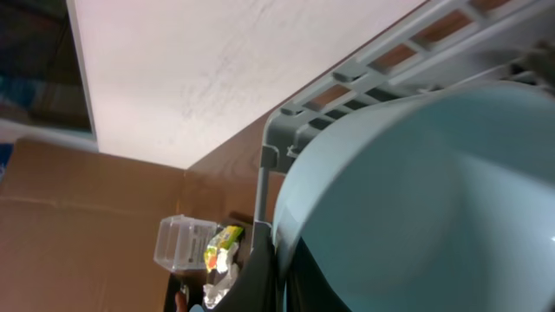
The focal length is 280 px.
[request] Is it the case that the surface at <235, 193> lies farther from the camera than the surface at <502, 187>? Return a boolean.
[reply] true
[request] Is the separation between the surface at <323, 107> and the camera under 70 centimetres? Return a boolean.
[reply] true
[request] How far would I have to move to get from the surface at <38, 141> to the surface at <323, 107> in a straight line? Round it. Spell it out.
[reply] one hundred eighteen centimetres
